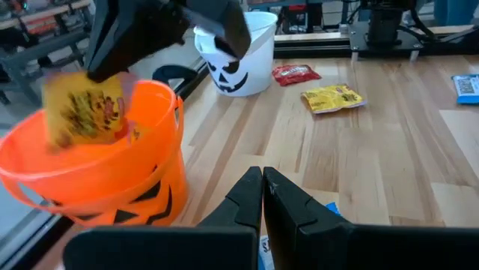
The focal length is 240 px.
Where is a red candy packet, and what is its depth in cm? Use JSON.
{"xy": [290, 74], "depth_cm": 47.1}
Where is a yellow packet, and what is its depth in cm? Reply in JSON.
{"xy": [328, 98], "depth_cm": 38.4}
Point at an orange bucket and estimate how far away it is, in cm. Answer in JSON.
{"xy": [114, 184], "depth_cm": 17.7}
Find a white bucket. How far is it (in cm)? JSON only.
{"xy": [242, 78], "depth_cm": 41.9}
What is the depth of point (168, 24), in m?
0.182
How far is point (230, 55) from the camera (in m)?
0.202
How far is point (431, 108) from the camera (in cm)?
34.3
